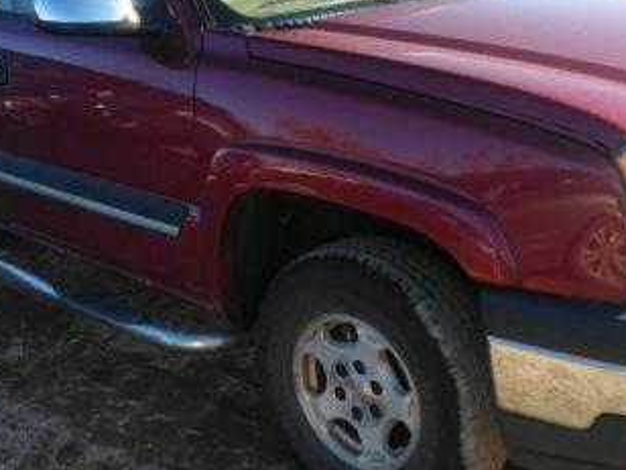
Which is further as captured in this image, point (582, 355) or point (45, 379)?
point (45, 379)

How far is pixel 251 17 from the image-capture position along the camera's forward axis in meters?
3.00

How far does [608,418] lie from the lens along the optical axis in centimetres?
226

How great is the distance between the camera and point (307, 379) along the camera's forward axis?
2991 millimetres

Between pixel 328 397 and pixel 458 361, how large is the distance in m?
0.58

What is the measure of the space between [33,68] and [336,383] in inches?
62.0

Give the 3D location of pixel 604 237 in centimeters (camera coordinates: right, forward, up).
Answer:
(64, 217, 0)

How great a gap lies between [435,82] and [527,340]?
0.66 m

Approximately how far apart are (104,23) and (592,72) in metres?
1.40

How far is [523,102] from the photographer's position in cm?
230

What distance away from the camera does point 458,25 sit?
114 inches

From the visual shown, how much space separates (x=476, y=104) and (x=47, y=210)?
1.94 meters

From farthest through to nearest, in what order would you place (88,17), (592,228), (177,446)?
(177,446)
(88,17)
(592,228)

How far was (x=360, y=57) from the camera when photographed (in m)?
2.61

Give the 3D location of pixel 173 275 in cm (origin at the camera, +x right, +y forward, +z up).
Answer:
(-46, 329, -13)

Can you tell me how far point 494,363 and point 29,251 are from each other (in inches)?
138

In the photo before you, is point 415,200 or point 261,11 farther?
point 261,11

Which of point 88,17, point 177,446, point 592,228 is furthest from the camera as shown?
point 177,446

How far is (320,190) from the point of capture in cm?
264

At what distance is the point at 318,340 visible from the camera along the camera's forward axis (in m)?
2.89

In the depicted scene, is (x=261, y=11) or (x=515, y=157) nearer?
(x=515, y=157)

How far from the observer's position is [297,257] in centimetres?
313

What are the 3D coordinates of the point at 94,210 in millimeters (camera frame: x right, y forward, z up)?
(-758, 3473, 85)
